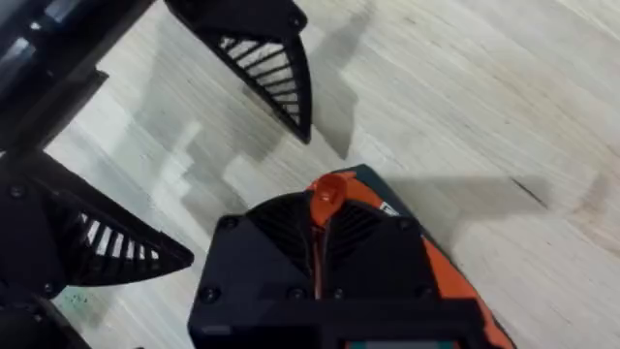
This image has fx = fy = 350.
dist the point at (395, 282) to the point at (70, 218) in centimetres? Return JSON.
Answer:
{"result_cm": 15.2}
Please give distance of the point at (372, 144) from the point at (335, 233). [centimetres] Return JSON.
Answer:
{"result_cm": 16.0}
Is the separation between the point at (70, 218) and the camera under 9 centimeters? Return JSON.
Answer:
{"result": false}
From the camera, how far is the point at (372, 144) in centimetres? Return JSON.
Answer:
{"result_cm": 31.3}
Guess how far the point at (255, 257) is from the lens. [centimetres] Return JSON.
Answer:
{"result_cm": 14.4}
